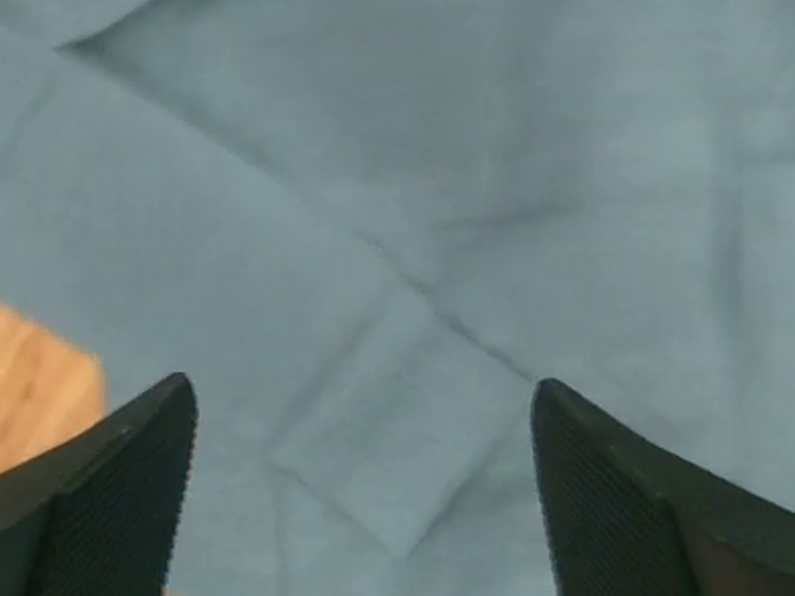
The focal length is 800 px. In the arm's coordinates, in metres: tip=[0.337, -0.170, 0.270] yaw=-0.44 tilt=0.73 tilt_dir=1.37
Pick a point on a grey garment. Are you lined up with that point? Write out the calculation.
Grey garment: pixel (364, 125)
Spot straight below the gripper: (474, 250)
Gap right in the image ≈ -0.056 m
Gap up in the image ≈ 0.062 m
Image right, in the arm's axes = (cos(yaw), sin(yaw)) = (cos(-0.44), sin(-0.44)) = (0.905, -0.426)
Image up, in the arm's axes = (-sin(yaw), cos(yaw)) = (0.426, 0.905)
Move = gap right × image right + gap up × image up = -0.056 × (0.905, -0.426) + 0.062 × (0.426, 0.905) = (-0.024, 0.080) m
Target = tip + move = (0.337, -0.170) + (-0.024, 0.080) = (0.313, -0.090) m
Length of the move = √((-0.024)² + 0.080²) = 0.084 m
Lined up (within 0.02 m)? 0.084 ≥ 0.02, so no
